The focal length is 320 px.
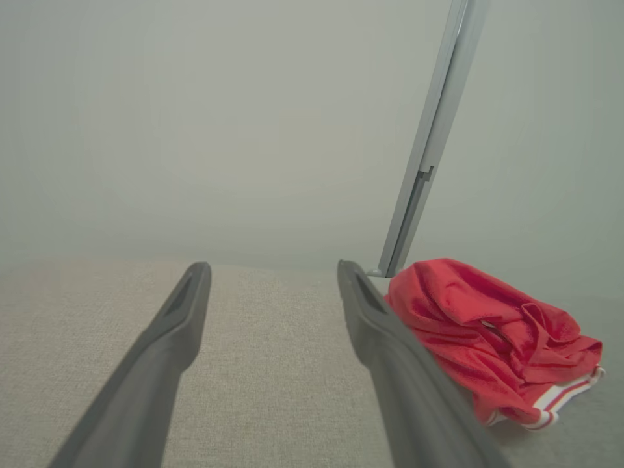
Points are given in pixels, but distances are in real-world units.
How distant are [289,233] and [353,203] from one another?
0.157 m

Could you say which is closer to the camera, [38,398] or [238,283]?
[38,398]

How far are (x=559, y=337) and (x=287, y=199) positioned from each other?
0.497m

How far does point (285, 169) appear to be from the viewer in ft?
2.205

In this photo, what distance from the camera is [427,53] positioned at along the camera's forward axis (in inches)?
24.87

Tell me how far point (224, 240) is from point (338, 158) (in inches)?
12.03

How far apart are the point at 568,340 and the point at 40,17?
87.1 cm

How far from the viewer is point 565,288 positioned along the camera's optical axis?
913mm

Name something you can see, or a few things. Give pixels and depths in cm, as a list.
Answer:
- garment (494,331): 31.1 cm

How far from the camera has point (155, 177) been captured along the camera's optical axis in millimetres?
625

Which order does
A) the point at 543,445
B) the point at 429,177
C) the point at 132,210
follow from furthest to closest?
the point at 429,177
the point at 132,210
the point at 543,445

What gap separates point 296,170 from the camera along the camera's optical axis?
0.677m

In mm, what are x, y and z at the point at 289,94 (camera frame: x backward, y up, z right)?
(-614, 269, -43)

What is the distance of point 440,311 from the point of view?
302 millimetres

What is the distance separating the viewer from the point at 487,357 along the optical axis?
0.943ft

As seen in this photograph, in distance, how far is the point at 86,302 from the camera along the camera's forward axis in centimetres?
32.7

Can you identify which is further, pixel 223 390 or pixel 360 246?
pixel 360 246

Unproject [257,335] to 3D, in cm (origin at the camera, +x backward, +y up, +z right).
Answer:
(-31.8, -10.1, -5.4)
